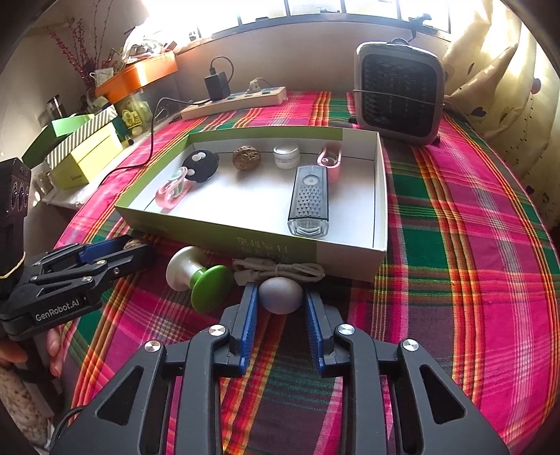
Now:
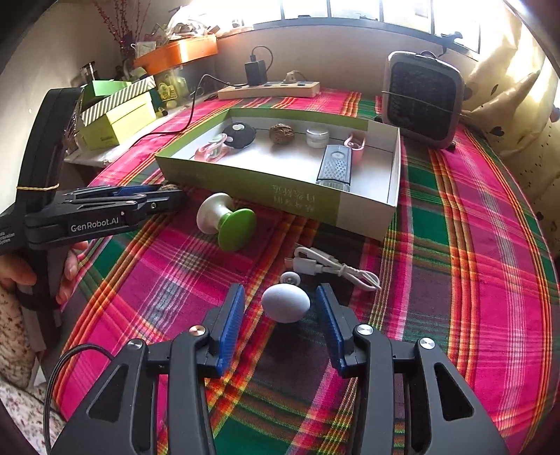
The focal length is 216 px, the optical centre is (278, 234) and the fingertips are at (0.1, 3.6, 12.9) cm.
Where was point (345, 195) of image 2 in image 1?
[322, 244]
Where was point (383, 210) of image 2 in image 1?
[368, 255]
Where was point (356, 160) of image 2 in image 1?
[334, 180]
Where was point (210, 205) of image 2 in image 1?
[178, 263]
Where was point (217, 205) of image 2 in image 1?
[185, 262]
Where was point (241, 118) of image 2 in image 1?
[203, 144]
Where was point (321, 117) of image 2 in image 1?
[289, 130]
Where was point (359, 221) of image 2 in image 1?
[343, 266]
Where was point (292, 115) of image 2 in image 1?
[256, 133]
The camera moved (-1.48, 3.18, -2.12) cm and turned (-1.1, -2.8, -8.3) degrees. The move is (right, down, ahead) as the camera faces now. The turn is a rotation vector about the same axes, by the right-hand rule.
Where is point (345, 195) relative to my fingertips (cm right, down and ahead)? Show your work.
Match in image 1: (322, 244)
Lens distortion: small
Corrected for the turn = (322, 244) rotated by (1.1, 2.8, 8.3) degrees = (331, 247)
Parallax in y = 247 - 195 = 52 px
Pixels from centre = 247 - 234 = 13 px
Depth = (focal length × move down - pixels from centre × move ahead) / parallax = (216 × 3.18 - 13 × (-2.12)) / 52 = (686.88 - (-27.56)) / 52 = 714.44 / 52 = 13.7 cm
Right of the camera ≈ 4.5 cm
Down from the camera ≈ -2.7 cm
Offset = (right, down, depth) - fingertips = (4.5, -2.7, 13.7) - (0.1, 3.6, 12.9) = (4.4, -6.3, 0.8) cm
Would the fingertips close on that exact spot? no
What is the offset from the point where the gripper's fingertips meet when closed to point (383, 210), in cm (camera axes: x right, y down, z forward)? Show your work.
Match in image 1: (368, 255)
Lens distortion: too large to triangulate
Depth by eye ≈ 12.5 cm
Right of the camera ≈ 6.7 cm
Down from the camera ≈ -1.5 cm
Offset = (right, down, depth) - fingertips = (6.7, -1.5, 12.5) - (0.1, 3.6, 12.9) = (6.6, -5.1, -0.4) cm
Would the fingertips close on that exact spot? no
